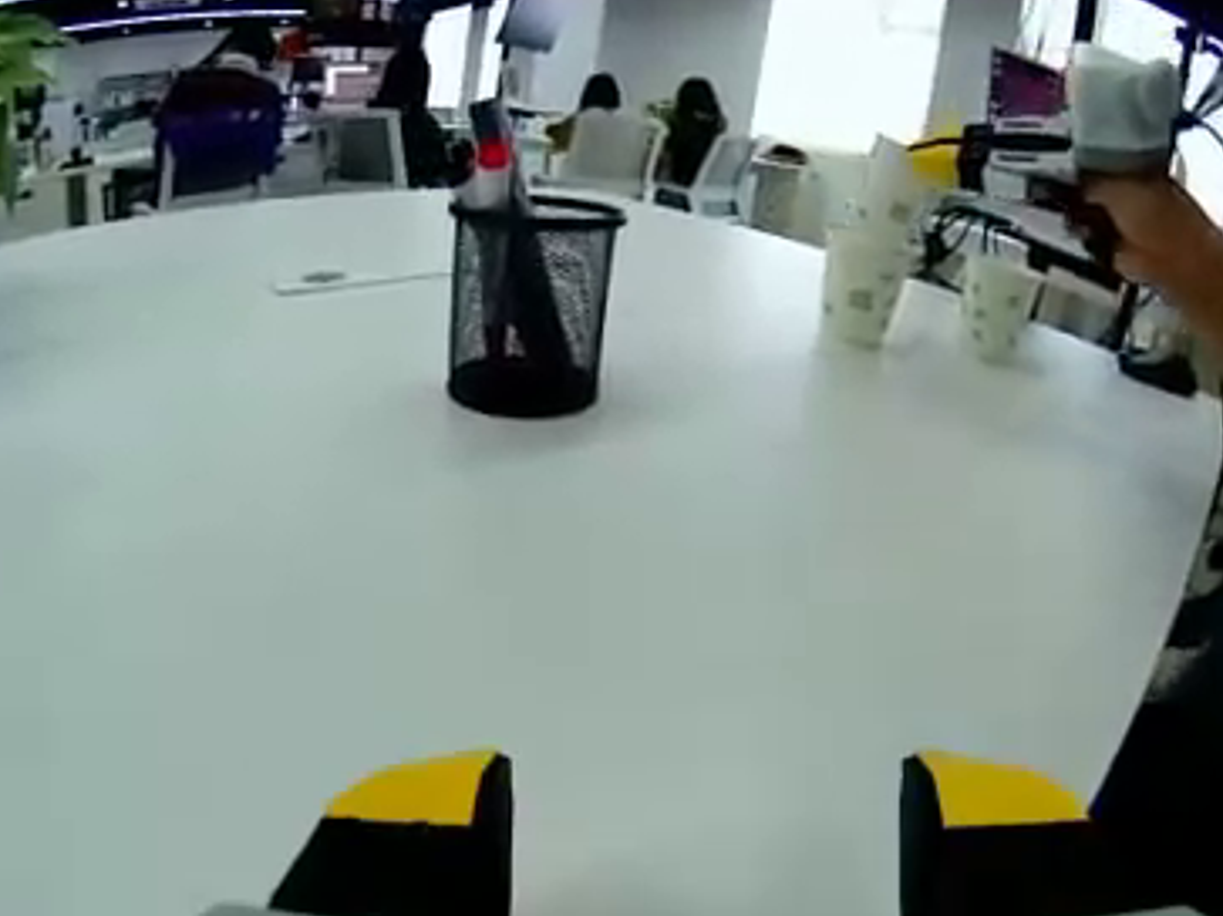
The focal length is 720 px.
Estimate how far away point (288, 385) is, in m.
0.340
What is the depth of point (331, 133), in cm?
234.2
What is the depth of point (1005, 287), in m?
0.554
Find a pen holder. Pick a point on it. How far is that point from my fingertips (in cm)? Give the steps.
Where the fingertips would meet: at (674, 729), depth ~ 12.4 cm
Pen holder: at (534, 264), depth ~ 31.4 cm
Ahead = object depth - fingertip depth = 31.4 - 12.4 = 19.0 cm
Right of the fingertips ~ -6.8 cm
Down from the fingertips ~ -13.7 cm
Distance = sqrt(ahead**2 + right**2 + down**2) = sqrt(19.0**2 + (-6.8)**2 + (-13.7)**2) = 24.4 cm
